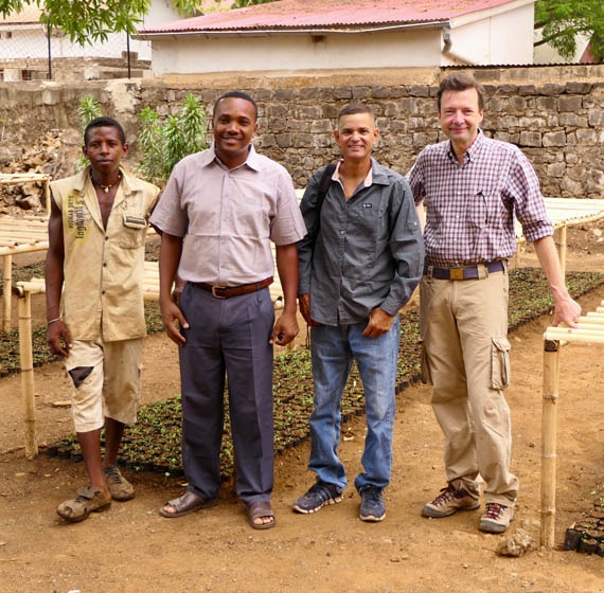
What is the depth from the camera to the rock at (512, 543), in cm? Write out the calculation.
Edges: (498, 555), (529, 533)
Actual size parallel to the image plane ~ 15.1 cm
Size in the image = sqrt((529 - 498)**2 + (555 - 533)**2) = 38 px
Focal length ~ 1010 px
Distance from the camera = focal length * actual size / size in the image = 1010 * 15.1 / 38 = 401.3 cm
